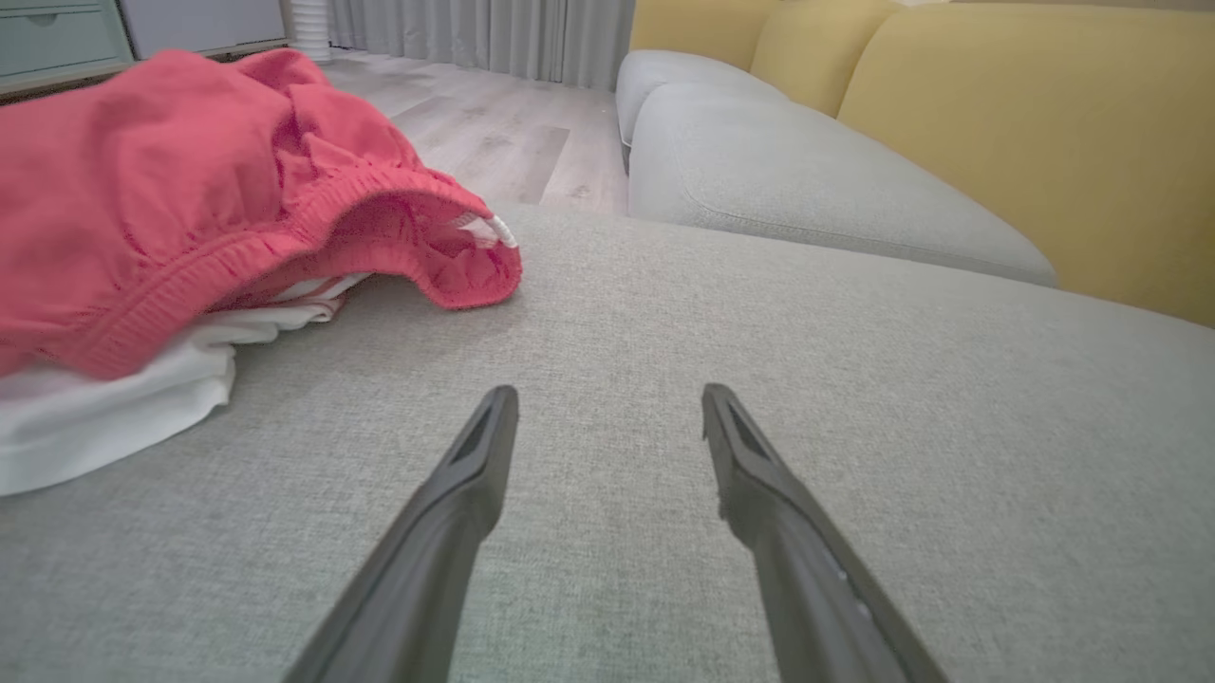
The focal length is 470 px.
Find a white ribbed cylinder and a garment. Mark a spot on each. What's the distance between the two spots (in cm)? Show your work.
White ribbed cylinder: pixel (314, 29), depth ~ 242.6 cm
Garment: pixel (213, 181), depth ~ 15.6 cm
Difference across the image ~ 228.5 cm
Depth difference = 242.6 - 15.6 = 227.0 cm
Distance = sqrt(difference across the image**2 + depth difference**2) = sqrt(228.5**2 + 227.0**2) = 322.1 cm
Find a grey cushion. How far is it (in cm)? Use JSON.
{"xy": [981, 406], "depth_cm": 22.8}
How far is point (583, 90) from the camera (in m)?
3.03
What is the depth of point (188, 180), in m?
0.15
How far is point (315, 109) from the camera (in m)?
0.20
